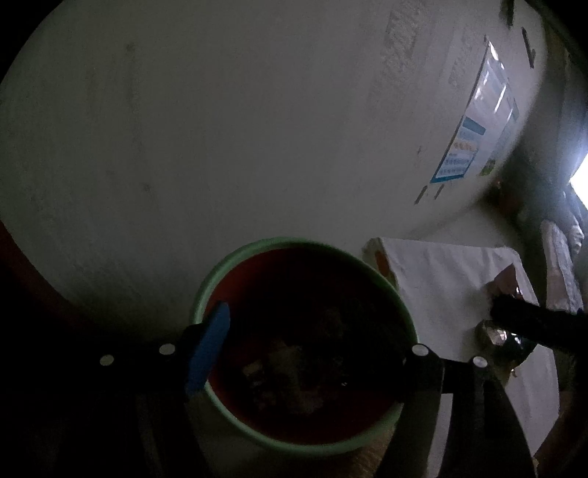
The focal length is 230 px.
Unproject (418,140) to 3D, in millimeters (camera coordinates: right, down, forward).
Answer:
(302, -262, 441)

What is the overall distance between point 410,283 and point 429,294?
3.7cm

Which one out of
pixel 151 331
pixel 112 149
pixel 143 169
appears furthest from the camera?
pixel 151 331

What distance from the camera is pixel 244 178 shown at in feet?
1.001

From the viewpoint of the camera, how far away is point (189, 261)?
1.188 feet

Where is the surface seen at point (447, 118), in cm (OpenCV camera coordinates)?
(40.8, -34.5, 42.4)

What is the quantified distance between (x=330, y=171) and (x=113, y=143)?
1.121ft

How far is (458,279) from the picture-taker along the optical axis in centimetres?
31.5

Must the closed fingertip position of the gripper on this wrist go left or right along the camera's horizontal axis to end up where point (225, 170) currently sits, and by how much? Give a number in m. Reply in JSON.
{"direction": "left", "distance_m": 0.090}

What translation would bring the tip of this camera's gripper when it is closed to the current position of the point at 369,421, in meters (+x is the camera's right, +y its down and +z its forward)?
(0.071, 0.126, 0.026)

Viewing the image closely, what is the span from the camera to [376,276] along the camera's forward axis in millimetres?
260

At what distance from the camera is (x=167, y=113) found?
180 mm

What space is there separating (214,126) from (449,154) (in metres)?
0.724

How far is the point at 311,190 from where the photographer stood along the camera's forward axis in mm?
398

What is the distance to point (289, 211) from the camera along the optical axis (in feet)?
1.342

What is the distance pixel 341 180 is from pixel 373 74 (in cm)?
21.6

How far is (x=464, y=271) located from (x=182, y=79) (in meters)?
0.510

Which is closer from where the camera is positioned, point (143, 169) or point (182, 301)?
point (143, 169)

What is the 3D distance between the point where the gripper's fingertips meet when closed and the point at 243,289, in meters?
0.149

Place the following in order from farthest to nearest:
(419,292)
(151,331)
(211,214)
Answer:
(151,331) → (211,214) → (419,292)

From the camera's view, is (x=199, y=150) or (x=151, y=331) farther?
(x=151, y=331)

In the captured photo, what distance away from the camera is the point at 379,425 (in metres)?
0.146

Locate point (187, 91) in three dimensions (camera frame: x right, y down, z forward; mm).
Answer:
(-111, -164, 175)

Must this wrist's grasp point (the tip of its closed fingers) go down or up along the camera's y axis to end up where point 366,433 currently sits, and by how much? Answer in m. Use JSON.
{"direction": "down", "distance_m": 0.128}

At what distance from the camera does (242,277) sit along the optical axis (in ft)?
0.841

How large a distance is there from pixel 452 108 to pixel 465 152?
348mm

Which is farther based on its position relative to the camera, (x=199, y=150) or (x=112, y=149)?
(x=199, y=150)
